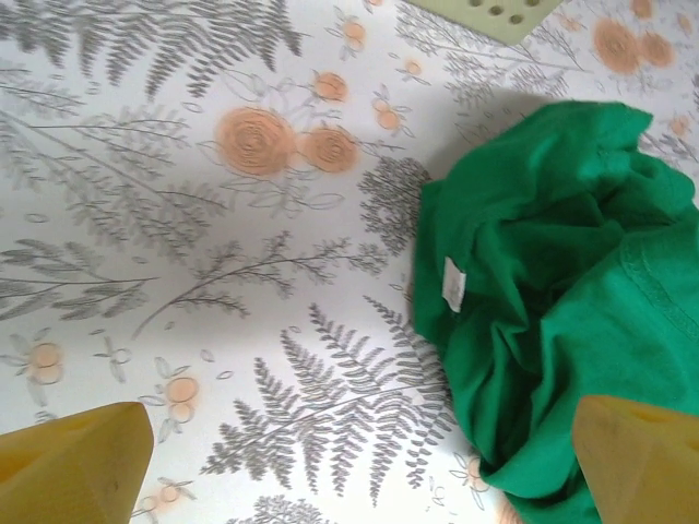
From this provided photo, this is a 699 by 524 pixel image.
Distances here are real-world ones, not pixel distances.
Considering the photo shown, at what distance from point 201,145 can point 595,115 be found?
19.2 cm

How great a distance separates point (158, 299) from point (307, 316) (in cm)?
7.0

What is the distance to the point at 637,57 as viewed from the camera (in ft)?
1.080

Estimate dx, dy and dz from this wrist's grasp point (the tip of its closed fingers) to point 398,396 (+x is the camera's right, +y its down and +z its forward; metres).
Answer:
(0.021, 0.035, 0.126)

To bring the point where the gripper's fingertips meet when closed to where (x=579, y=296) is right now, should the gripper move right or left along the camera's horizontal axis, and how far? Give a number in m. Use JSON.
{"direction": "right", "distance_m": 0.077}

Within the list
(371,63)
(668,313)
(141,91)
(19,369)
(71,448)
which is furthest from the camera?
(371,63)

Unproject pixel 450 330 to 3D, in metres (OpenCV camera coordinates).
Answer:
(0.050, 0.034, 0.217)

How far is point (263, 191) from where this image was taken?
8.74 inches

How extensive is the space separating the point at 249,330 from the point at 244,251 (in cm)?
3.9

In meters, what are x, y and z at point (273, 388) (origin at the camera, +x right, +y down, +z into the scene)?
(-0.038, 0.060, 0.203)

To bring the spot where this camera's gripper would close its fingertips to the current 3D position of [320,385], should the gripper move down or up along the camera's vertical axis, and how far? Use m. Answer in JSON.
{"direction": "down", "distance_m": 0.026}

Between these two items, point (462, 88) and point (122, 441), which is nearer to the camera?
point (122, 441)

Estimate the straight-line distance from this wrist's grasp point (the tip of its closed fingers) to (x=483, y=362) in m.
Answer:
0.107

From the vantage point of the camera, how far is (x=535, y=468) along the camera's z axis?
179 millimetres

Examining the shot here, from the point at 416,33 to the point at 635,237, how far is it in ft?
0.662

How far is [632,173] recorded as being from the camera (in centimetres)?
19.8

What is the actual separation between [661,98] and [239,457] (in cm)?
38.7

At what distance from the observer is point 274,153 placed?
228 mm

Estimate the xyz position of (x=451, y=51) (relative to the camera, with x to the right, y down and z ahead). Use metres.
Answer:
(0.064, -0.138, 0.277)

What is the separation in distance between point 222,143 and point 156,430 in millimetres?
142

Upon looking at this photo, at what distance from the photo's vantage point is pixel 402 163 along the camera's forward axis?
0.818 feet

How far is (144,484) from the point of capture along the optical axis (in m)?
0.180

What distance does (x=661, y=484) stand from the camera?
6.9cm

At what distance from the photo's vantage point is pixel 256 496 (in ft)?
0.628

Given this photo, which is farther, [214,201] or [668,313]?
[214,201]

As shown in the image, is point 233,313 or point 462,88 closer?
point 233,313

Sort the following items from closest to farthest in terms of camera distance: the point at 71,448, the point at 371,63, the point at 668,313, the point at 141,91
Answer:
the point at 71,448 < the point at 668,313 < the point at 141,91 < the point at 371,63
